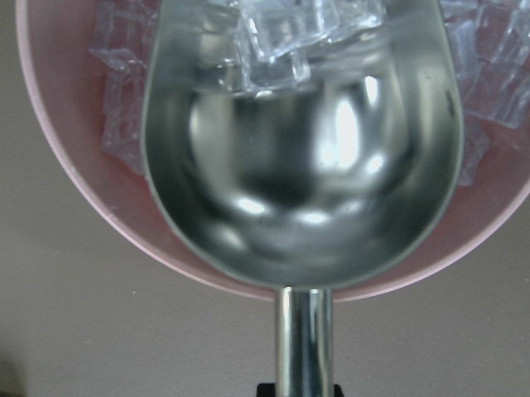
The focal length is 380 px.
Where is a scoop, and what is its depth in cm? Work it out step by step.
Position in the image: (304, 189)
Endpoints: (155, 198), (450, 198)
Span in pixels = 450 - 155 = 295 px
Physical span ≈ 8.7 cm
Depth = focal length × physical span / span in pixels = 380 × 8.7 / 295 = 11.2 cm
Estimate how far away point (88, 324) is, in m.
0.22
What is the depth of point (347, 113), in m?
0.12
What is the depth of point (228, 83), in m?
0.13
